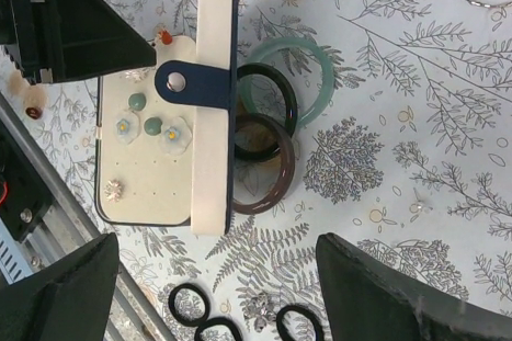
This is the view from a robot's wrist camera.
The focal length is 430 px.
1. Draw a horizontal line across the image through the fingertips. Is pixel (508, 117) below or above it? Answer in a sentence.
Pixel (508, 117) appears above the fingertips in the image.
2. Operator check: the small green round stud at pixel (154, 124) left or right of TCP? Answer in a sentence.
To reach the small green round stud at pixel (154, 124), the hand has to go left.
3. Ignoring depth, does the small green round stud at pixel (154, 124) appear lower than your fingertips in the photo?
No.
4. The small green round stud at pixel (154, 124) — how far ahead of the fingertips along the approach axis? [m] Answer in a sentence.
The forward offset of the small green round stud at pixel (154, 124) from the gripper's fingertips along the approach axis is 0.182 meters.
